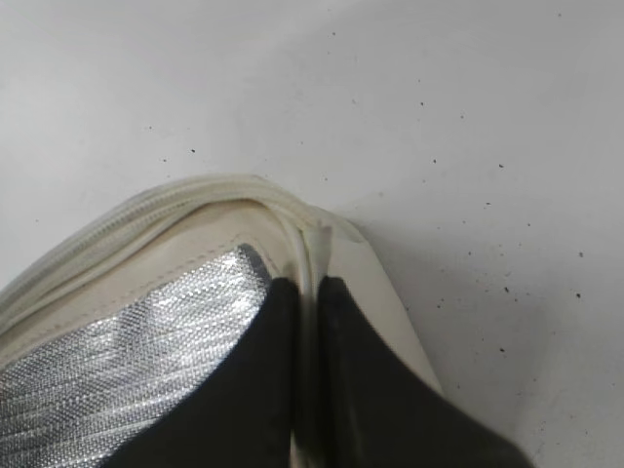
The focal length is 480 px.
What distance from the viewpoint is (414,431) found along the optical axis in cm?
6.1

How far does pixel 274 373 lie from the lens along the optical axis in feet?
0.254

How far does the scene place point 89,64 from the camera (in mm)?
292

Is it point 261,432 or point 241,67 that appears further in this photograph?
point 241,67

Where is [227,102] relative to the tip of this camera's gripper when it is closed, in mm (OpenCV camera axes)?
(-47, -88, 143)

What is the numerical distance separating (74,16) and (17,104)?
6.6cm

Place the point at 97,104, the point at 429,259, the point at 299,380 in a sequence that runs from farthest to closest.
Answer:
the point at 97,104, the point at 429,259, the point at 299,380

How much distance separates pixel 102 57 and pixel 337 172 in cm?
16.6

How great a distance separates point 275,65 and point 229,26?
0.037m

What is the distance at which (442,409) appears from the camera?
6.7 cm

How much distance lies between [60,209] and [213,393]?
258 mm

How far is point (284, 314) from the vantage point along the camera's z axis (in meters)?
0.097

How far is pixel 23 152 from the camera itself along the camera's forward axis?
11.83 inches

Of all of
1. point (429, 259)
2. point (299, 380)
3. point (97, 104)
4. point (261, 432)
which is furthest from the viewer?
point (97, 104)

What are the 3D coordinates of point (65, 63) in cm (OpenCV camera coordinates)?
(-15.2, -9.4, 29.6)

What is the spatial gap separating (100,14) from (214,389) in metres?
0.287

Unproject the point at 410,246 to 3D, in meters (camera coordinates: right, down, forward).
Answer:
(0.045, 0.014, 0.221)

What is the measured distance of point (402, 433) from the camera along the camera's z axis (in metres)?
0.061

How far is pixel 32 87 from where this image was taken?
301 mm

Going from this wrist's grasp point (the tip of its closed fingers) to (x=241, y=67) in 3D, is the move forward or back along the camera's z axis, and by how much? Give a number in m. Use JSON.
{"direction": "forward", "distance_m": 0.142}

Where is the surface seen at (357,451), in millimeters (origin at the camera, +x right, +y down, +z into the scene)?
(5, 28, 56)

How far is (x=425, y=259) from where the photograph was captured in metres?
0.219

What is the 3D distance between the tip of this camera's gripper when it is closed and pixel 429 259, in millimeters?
111

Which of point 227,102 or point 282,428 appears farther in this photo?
point 227,102

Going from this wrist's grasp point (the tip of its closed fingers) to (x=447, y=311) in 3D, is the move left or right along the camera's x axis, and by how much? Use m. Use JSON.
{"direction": "right", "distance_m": 0.060}

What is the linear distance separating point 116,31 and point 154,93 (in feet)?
0.156

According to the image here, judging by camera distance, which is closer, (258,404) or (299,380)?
(258,404)
